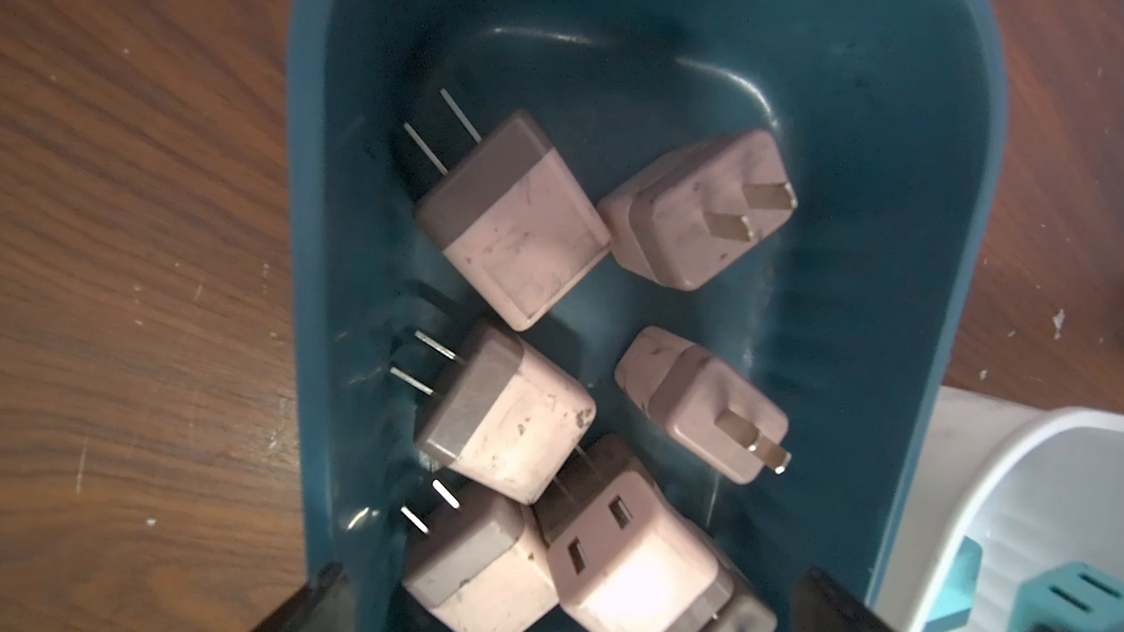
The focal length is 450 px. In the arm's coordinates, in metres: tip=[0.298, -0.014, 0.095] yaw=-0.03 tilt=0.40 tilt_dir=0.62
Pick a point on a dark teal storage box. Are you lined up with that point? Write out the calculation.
Dark teal storage box: at (665, 16)
Spot straight below the gripper: (518, 445)
Gap right in the picture ≈ 0.050 m
Gap up in the picture ≈ 0.118 m
Picture right, in the arm's axes = (cos(yaw), sin(yaw)) = (cos(-0.03), sin(-0.03)) = (1.000, -0.030)
Picture up, in the arm's axes = (-sin(yaw), cos(yaw)) = (0.030, 1.000)
Move = gap right × picture right + gap up × picture up = 0.050 × (1.000, -0.030) + 0.118 × (0.030, 1.000) = (0.054, 0.116) m
New position = tip + move = (0.298, -0.014) + (0.054, 0.116) = (0.352, 0.102) m
Length of the move = √(0.054² + 0.116²) = 0.128 m
Lined up (within 0.02 m)? 0.128 ≥ 0.02, so no
